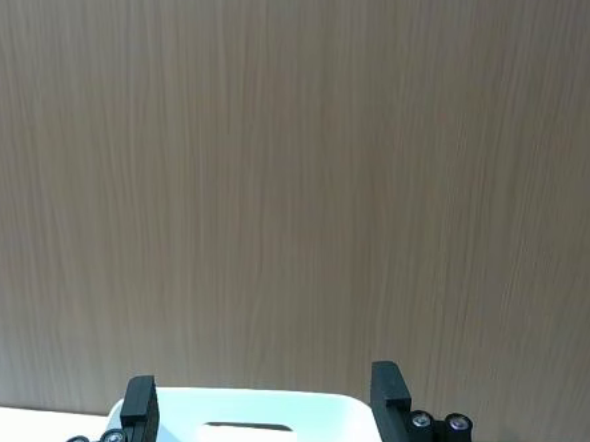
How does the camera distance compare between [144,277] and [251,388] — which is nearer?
[144,277]

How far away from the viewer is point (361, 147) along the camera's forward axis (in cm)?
42.2

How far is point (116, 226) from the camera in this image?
45.7cm

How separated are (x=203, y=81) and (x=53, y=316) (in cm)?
27.2

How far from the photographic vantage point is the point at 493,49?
15.39 inches

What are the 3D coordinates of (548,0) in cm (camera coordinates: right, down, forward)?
(17.6, -15.4, 37.8)

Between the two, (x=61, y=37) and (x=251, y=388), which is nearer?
(x=61, y=37)

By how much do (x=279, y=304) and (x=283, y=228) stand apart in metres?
0.074

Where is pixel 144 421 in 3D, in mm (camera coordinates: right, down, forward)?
(-41, 54, 139)

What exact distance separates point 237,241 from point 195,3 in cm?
19.6

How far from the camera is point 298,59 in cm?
40.0

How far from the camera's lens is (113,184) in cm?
44.3

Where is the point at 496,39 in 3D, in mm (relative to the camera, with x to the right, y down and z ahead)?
(144, -131, 389)

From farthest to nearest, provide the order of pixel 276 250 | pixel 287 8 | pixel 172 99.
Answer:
pixel 276 250, pixel 172 99, pixel 287 8

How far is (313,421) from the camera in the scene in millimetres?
402

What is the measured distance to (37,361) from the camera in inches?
20.15

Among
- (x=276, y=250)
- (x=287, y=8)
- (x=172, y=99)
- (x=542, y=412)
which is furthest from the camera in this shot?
(x=542, y=412)

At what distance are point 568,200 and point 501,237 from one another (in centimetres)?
5.6

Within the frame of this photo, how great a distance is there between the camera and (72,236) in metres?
0.462

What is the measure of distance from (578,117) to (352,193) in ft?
0.574

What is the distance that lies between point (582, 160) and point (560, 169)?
0.017 meters

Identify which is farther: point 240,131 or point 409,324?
point 409,324

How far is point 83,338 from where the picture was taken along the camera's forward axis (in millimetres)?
500
